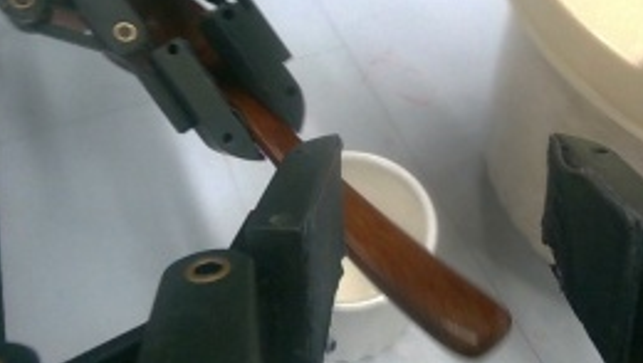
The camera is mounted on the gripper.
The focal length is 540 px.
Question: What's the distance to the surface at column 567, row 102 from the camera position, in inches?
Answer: approximately 6.5 in

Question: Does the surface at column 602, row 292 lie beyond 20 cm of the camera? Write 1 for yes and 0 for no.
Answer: 0

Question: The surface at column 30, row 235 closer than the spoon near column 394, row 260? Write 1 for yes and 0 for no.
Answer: 0

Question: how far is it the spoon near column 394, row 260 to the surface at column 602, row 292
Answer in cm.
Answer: approximately 5.3 cm

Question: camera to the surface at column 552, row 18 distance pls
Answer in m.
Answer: approximately 0.143 m

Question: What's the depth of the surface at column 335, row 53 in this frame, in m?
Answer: approximately 0.336 m

